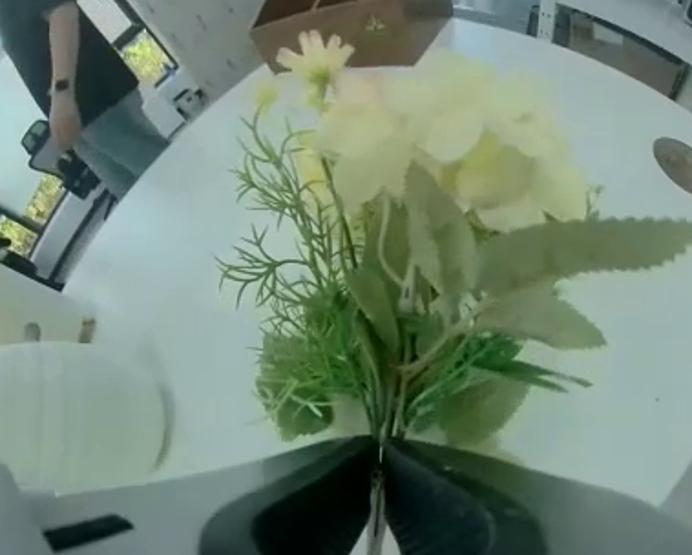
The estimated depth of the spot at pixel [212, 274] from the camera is 22.7 centimetres.
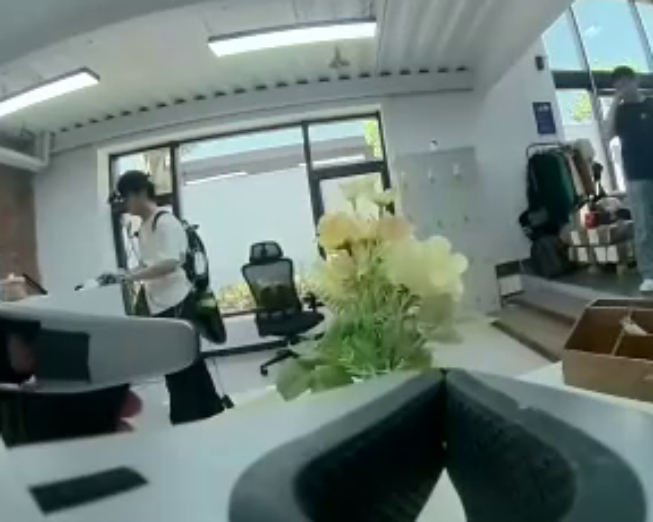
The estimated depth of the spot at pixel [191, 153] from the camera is 414.3 centimetres.
